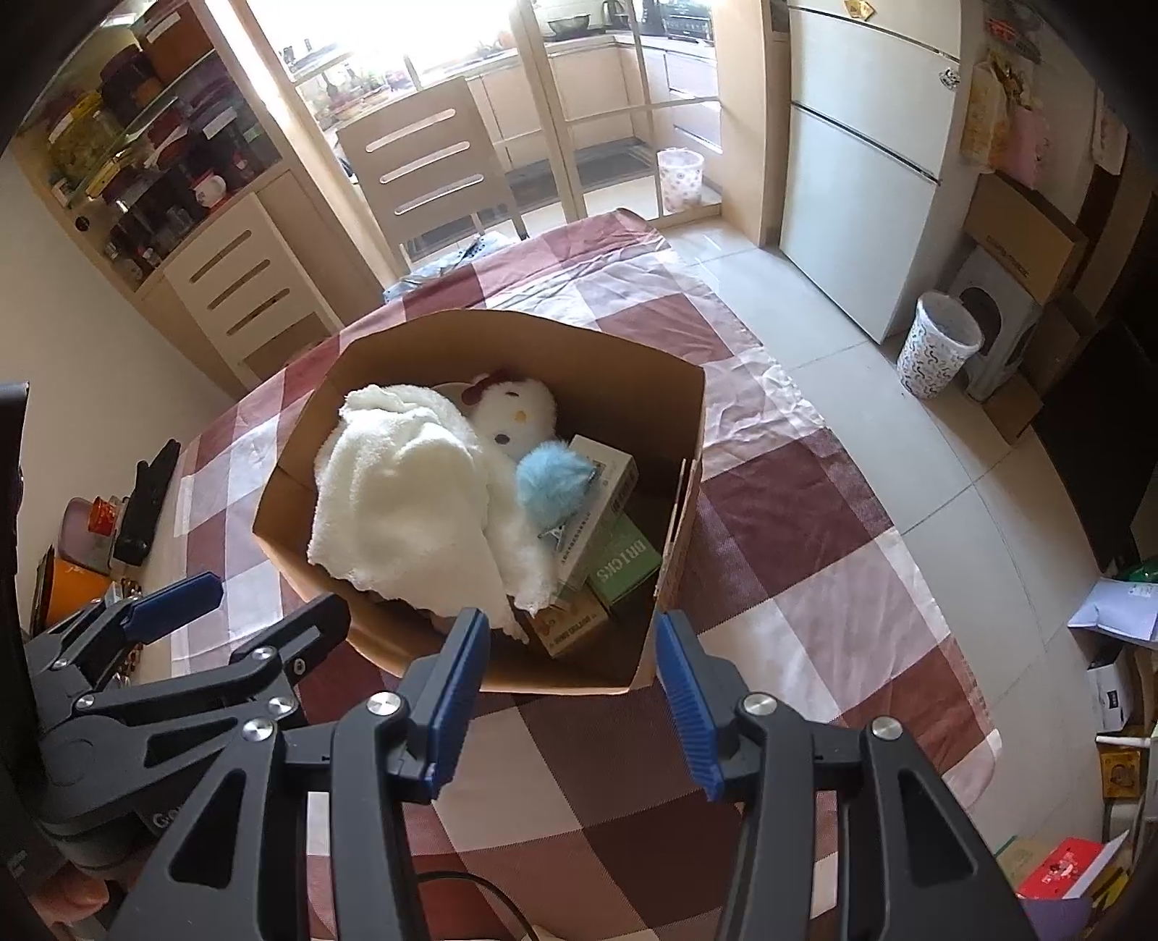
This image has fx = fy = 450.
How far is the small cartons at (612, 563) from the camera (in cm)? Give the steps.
Physical span ≈ 4.3 cm
Opposite edges: (588, 584), (645, 537)
Span in the image = sqrt((645 - 588)^2 + (584 - 537)^2) = 74 px
Depth = focal length * physical span / span in the image = 450 * 4.3 / 74 = 26.1 cm
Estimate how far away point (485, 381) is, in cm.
26.8
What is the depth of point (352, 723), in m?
0.070
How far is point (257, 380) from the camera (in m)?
1.073
